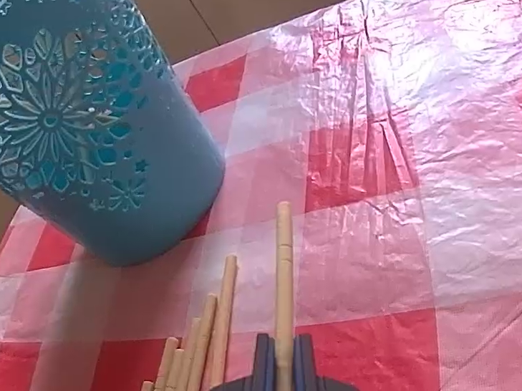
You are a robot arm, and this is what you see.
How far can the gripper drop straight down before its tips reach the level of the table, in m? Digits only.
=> 0.03
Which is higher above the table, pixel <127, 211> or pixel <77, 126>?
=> pixel <77, 126>
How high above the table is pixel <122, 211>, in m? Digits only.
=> 0.04
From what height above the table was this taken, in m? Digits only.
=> 0.14
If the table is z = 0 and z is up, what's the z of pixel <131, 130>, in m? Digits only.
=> 0.07
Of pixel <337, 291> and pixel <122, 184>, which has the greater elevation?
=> pixel <122, 184>
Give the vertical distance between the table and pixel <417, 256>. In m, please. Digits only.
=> 0.00
